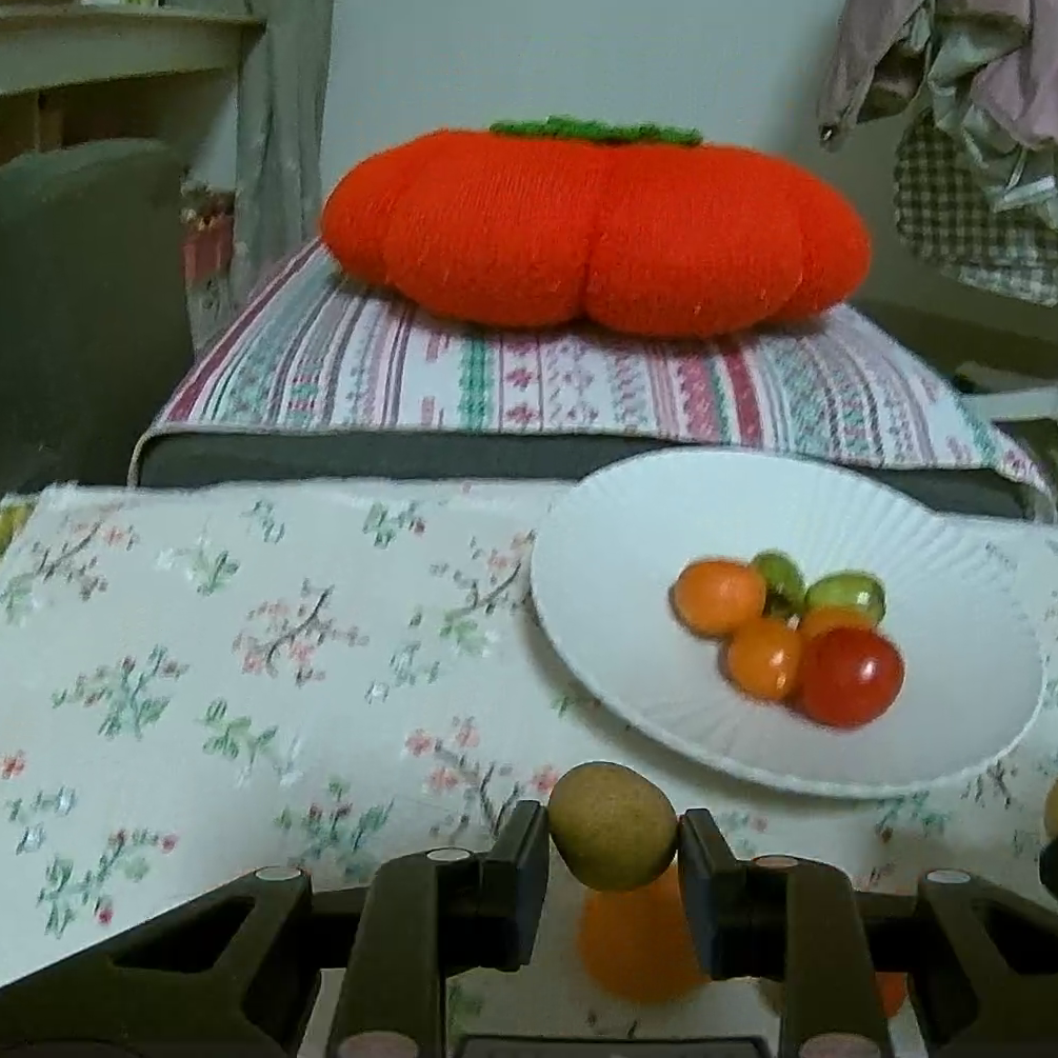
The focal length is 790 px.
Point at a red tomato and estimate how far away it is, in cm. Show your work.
Location: (853, 671)
Opposite edges: (841, 727), (861, 629)
Apparent size = sqrt((861 - 841)^2 + (727 - 629)^2) = 100 px
Physical size: about 3.6 cm
Distance = focal length * physical size / apparent size = 790 * 3.6 / 100 = 28.4 cm
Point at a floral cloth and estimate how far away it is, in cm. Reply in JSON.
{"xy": [186, 690], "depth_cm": 27.3}
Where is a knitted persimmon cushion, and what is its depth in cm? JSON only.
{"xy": [519, 224], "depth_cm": 37.2}
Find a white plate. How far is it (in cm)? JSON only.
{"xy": [619, 538], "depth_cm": 33.8}
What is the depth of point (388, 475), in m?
0.39
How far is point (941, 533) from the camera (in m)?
0.36
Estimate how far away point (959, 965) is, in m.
0.07
